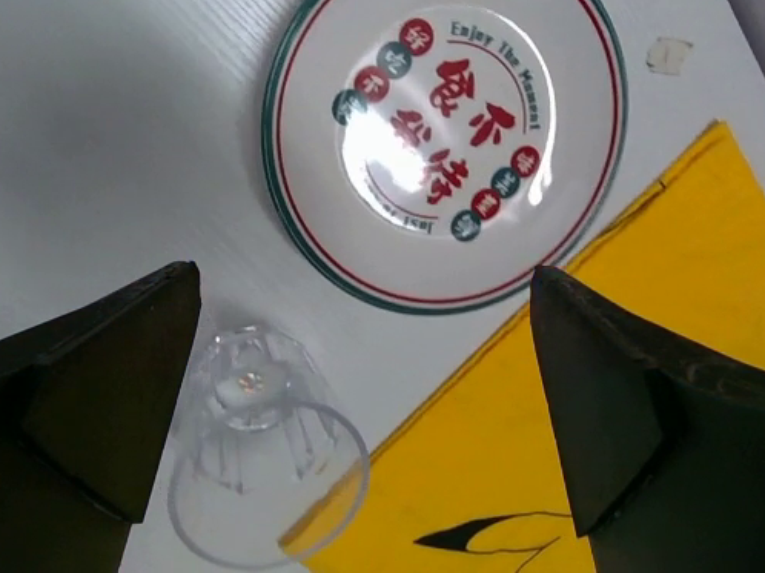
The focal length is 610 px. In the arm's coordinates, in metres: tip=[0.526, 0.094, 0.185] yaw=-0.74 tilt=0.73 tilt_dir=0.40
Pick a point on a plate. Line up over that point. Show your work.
Plate: at (444, 112)
Going straight down, the gripper lands at: (266, 178)
Error right in the picture ≈ 0.097 m
Error up in the picture ≈ 0.027 m
Picture right, in the arm's axes = (cos(yaw), sin(yaw)) = (cos(-0.74), sin(-0.74)) = (0.738, -0.674)
Picture up, in the arm's axes = (-sin(yaw), cos(yaw)) = (0.674, 0.738)
Move = error right × picture right + error up × picture up = 0.097 × (0.738, -0.674) + 0.027 × (0.674, 0.738) = (0.090, -0.045) m
Target = tip + move = (0.526, 0.094) + (0.090, -0.045) = (0.616, 0.049) m
Distance to move = √(0.090² + (-0.045)²) = 0.101 m
Lined up already (within 0.02 m)? 0.101 ≥ 0.02, so no
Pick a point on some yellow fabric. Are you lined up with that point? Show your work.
Yellow fabric: at (699, 257)
Going straight down, the gripper lands at: (266, 178)
Error right in the picture ≈ 0.288 m
Error up in the picture ≈ -0.073 m
Picture right, in the arm's axes = (cos(yaw), sin(yaw)) = (cos(-0.74), sin(-0.74)) = (0.738, -0.674)
Picture up, in the arm's axes = (-sin(yaw), cos(yaw)) = (0.674, 0.738)
Move = error right × picture right + error up × picture up = 0.288 × (0.738, -0.674) + (-0.073) × (0.674, 0.738) = (0.163, -0.248) m
Target = tip + move = (0.526, 0.094) + (0.163, -0.248) = (0.689, -0.154) m
Distance to move = √(0.163² + (-0.248)²) = 0.297 m
Lined up (within 0.02 m)? 0.297 ≥ 0.02, so no
